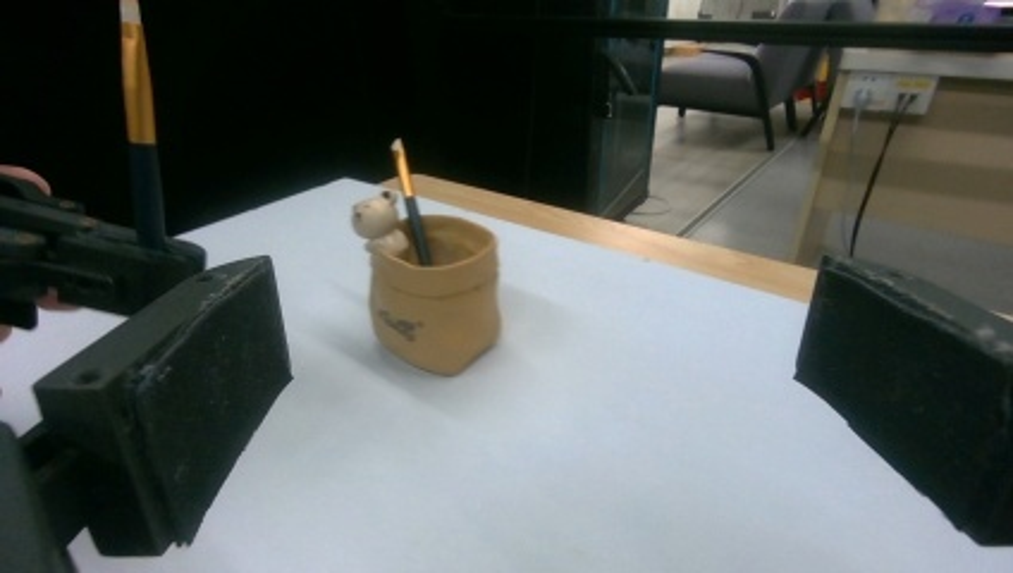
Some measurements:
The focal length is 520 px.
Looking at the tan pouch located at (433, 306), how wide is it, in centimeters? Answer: 7.5 centimeters
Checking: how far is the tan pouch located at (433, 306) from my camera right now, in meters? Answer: 0.291 meters
